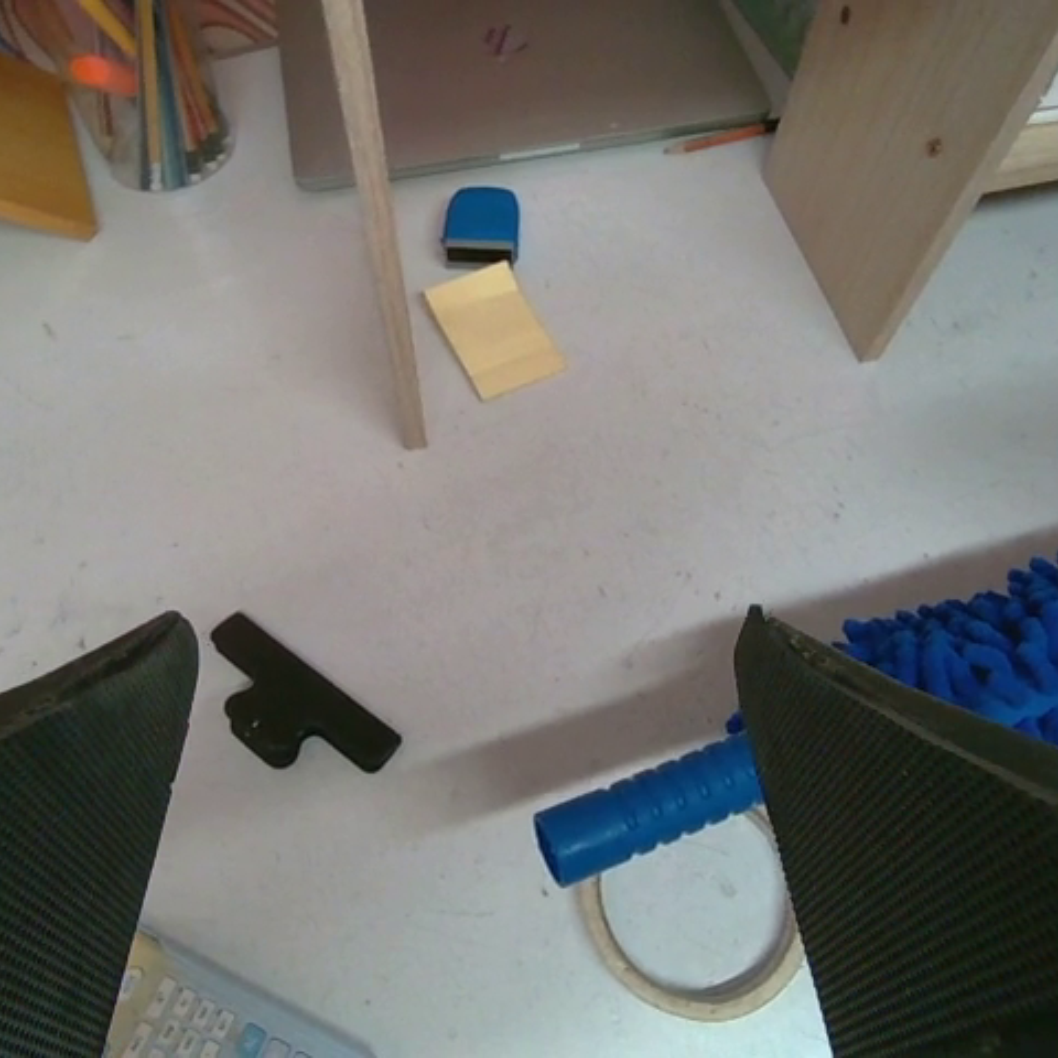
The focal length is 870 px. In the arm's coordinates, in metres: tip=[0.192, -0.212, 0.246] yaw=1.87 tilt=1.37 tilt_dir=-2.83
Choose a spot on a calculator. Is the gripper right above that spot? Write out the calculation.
Calculator: at (181, 1008)
Where the gripper would land: (481, 841)
Gap right in the picture ≈ -0.112 m
Gap up in the picture ≈ -0.062 m
Picture right, in the arm's axes = (cos(yaw), sin(yaw)) = (cos(1.87), sin(1.87)) = (-0.295, 0.956)
Picture up, in the arm's axes = (-sin(yaw), cos(yaw)) = (-0.956, -0.295)
Move = gap right × picture right + gap up × picture up = -0.112 × (-0.295, 0.956) + (-0.062) × (-0.956, -0.295) = (0.092, -0.089) m
New position = tip + move = (0.192, -0.212) + (0.092, -0.089) = (0.284, -0.301) m
Length of the move = √(0.092² + (-0.089)²) = 0.128 m
Lined up (within 0.02 m)? 0.128 ≥ 0.02, so no
